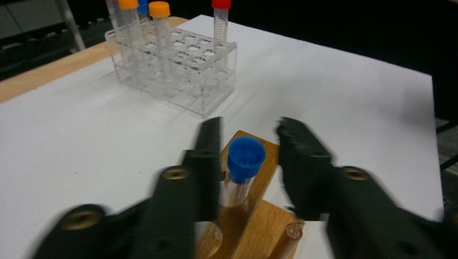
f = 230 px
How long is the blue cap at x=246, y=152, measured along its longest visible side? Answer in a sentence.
The span of the blue cap at x=246, y=152 along its longest direction is 2 centimeters.
